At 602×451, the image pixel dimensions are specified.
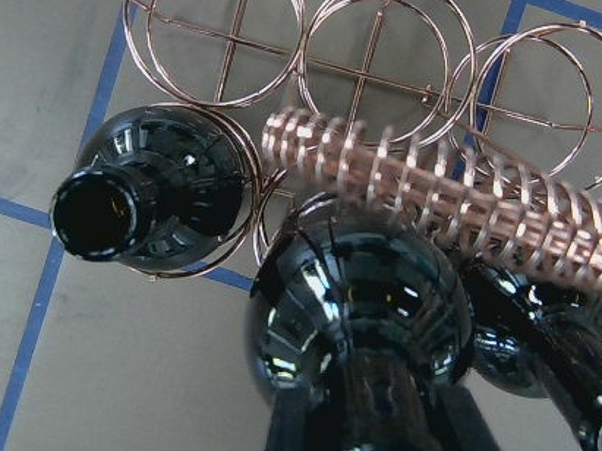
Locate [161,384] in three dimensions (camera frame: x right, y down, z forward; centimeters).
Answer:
(-9.4, 10.7, 47.0)

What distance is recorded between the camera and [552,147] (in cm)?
44.2

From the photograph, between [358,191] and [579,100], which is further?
[579,100]

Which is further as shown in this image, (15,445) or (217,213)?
(15,445)

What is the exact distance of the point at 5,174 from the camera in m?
0.444

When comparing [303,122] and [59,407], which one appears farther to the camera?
[59,407]

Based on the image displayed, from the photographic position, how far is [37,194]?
0.447 metres

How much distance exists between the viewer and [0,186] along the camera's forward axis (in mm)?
446

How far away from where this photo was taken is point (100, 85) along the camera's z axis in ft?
1.424

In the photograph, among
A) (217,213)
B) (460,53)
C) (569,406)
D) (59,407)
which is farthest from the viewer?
(59,407)

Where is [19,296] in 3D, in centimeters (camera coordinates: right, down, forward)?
(-18.6, 4.6, 45.9)

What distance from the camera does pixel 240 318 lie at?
0.462 meters

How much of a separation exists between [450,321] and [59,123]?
327mm

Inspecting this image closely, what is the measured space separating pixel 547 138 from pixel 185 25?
0.247 metres

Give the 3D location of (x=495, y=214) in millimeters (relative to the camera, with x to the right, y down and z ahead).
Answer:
(36, -2, 126)

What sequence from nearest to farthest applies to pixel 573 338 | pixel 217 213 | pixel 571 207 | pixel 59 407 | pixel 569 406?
pixel 571 207 < pixel 569 406 < pixel 573 338 < pixel 217 213 < pixel 59 407

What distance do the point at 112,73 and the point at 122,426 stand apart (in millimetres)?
237

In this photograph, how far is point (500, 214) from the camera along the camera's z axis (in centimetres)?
12.5

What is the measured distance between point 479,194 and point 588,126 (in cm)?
35.9

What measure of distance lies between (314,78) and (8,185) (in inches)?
8.28

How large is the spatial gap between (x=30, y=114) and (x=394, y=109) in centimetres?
23.5

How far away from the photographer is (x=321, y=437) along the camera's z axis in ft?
0.443

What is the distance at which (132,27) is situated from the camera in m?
0.427
